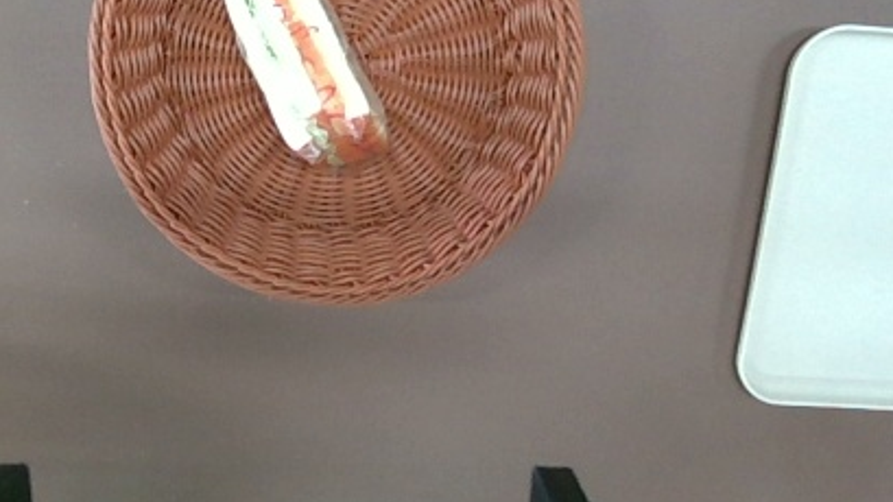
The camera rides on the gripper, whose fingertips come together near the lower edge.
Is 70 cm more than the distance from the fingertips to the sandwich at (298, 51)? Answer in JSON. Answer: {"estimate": true}
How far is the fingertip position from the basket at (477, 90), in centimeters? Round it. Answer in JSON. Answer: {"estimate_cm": 41}
